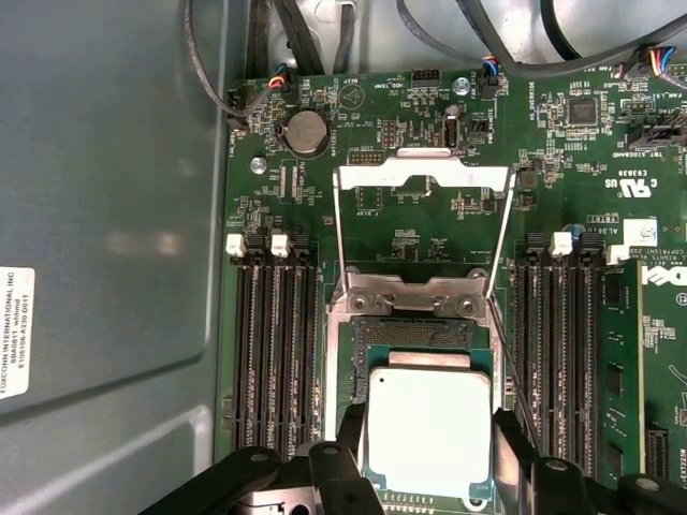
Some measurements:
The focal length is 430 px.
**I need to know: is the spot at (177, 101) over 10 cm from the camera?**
Yes.

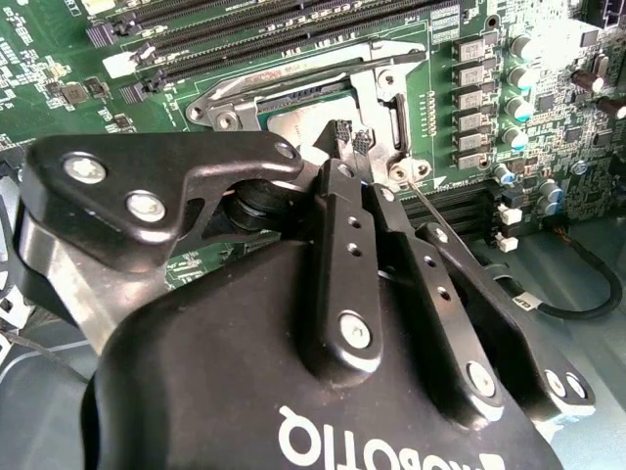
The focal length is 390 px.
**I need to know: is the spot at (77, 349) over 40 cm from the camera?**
No.

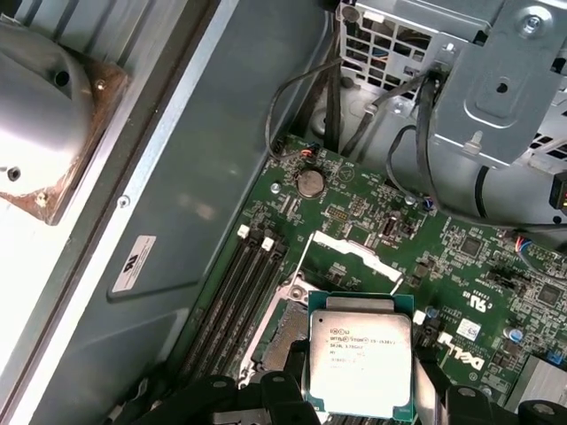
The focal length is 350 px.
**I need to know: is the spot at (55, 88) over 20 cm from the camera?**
Yes.

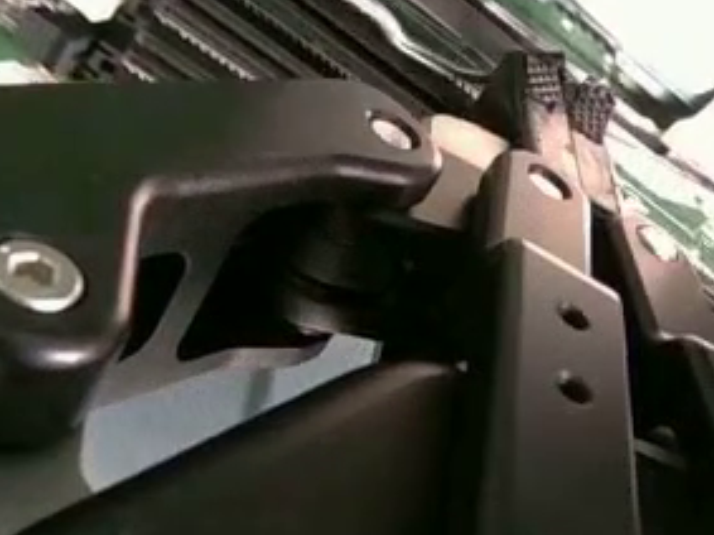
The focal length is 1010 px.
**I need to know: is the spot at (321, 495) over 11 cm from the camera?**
No.

